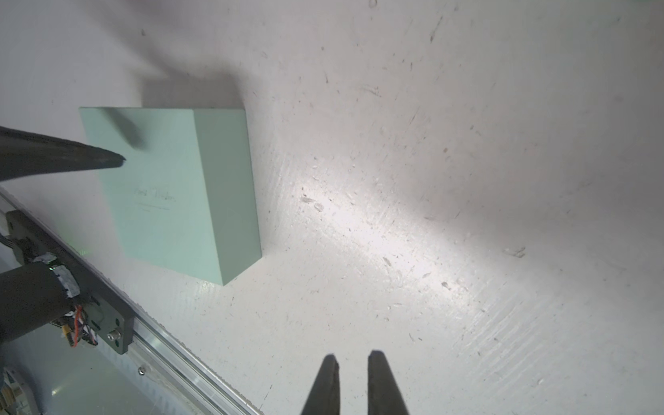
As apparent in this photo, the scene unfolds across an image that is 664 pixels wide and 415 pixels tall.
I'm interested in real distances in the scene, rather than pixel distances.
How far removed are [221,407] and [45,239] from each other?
260 mm

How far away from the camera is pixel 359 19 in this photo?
11.8cm

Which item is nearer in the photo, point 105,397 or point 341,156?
point 341,156

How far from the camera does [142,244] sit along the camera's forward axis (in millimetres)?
170

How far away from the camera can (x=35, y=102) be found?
0.227 m

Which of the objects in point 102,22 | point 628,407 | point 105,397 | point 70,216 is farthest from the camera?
point 105,397

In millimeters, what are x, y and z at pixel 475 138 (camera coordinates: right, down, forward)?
(61, -27, 116)

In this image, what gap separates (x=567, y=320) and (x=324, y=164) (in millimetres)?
132

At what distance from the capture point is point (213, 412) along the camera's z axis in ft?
0.872

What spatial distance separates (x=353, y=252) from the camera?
15.3 cm

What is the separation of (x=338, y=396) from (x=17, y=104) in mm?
360

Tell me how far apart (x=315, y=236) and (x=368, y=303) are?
0.048 metres

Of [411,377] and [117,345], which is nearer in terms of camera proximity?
[411,377]

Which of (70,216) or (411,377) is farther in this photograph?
(70,216)

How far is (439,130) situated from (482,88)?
0.021 metres

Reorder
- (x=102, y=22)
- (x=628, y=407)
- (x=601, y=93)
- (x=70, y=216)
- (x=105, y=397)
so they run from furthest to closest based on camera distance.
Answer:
1. (x=105, y=397)
2. (x=70, y=216)
3. (x=102, y=22)
4. (x=628, y=407)
5. (x=601, y=93)

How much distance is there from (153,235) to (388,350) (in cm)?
15.9

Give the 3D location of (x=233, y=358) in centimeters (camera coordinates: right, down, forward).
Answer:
(-8.3, 11.9, 22.4)

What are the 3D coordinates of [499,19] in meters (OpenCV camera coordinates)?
(0.063, -0.066, 0.103)

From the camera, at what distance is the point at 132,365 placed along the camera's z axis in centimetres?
30.5

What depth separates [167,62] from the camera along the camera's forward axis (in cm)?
16.1

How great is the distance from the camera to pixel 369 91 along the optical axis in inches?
4.93

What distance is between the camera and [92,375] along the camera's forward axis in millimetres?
366
